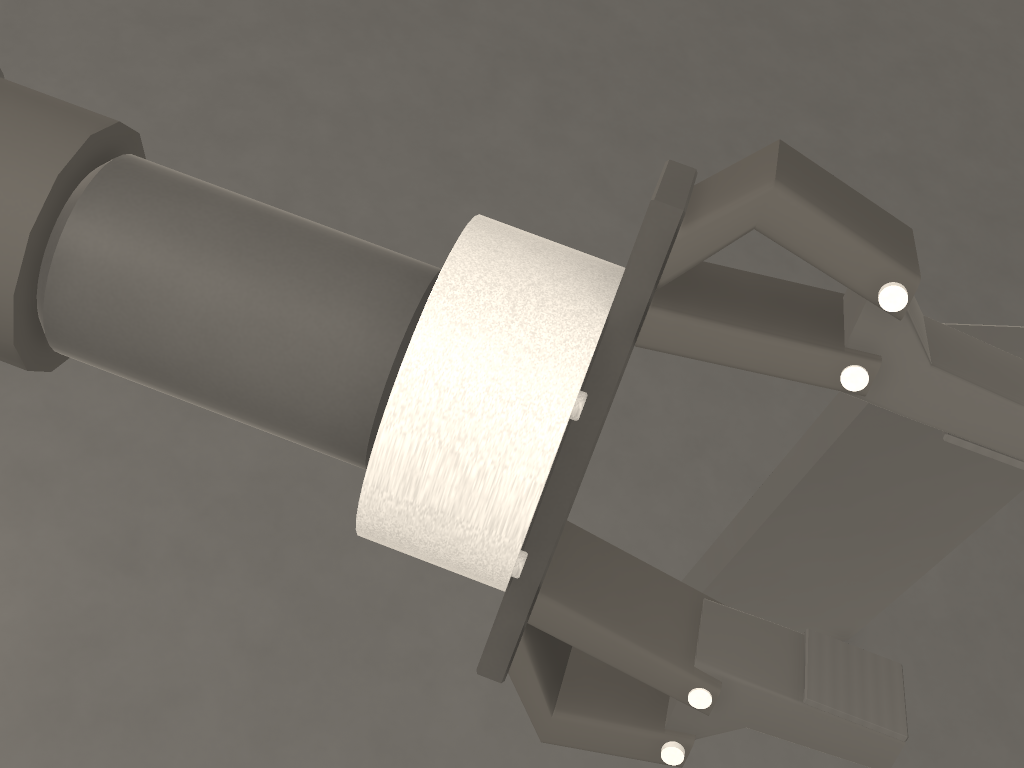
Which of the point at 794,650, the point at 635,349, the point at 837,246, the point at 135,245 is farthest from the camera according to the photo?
the point at 635,349

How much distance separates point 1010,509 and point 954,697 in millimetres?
295

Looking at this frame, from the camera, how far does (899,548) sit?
1327mm

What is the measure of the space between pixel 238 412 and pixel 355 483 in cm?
125.7

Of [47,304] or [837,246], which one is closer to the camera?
[837,246]

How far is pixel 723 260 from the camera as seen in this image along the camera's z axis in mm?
1825

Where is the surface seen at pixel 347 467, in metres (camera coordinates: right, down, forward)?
(-0.184, 0.093, 1.499)

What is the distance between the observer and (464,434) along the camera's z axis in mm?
220

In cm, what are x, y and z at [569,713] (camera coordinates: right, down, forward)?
(1.1, 6.4, 26.2)

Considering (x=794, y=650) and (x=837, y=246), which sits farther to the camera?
(x=794, y=650)

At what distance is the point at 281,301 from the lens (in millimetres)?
233

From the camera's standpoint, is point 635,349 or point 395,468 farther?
point 635,349

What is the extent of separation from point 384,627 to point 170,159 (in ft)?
2.191

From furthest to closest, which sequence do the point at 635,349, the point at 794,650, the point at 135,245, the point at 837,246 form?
the point at 635,349
the point at 794,650
the point at 135,245
the point at 837,246

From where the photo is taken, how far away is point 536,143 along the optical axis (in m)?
1.857

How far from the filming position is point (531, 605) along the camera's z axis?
0.254 m

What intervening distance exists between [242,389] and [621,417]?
4.624 ft

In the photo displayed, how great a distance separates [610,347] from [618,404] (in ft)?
4.664

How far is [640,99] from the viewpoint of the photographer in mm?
1962

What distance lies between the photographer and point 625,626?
25.3 centimetres

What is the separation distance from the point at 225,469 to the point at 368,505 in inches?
49.76

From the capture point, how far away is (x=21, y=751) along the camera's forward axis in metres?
1.245

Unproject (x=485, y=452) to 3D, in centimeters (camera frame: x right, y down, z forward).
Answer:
(-0.4, 1.1, 22.0)
